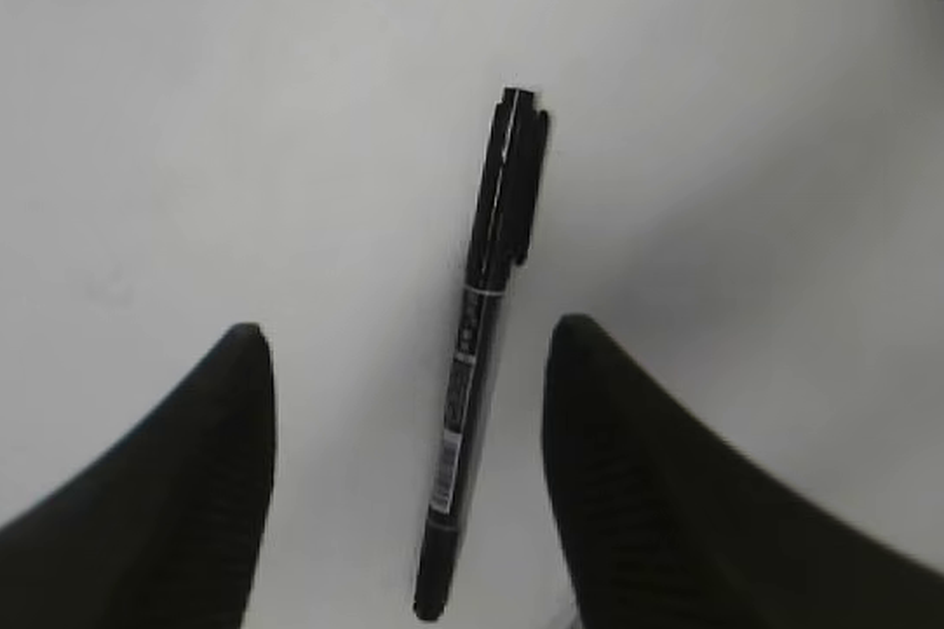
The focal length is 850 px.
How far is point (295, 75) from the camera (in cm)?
21.6
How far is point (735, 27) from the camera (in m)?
0.200
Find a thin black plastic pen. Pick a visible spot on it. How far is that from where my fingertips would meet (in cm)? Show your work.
Where the fingertips would meet: pixel (411, 388), depth ≈ 12.1 cm
Thin black plastic pen: pixel (483, 345), depth ≈ 20.8 cm
Forward = object depth − fingertip depth = 20.8 − 12.1 = 8.7 cm
Right of the fingertips ≈ 1.7 cm
Down from the fingertips ≈ 0.8 cm
Straight-line distance = √(forward² + right² + down²) = √(8.7² + 1.7² + 0.8²) = 8.9 cm
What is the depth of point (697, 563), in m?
0.066
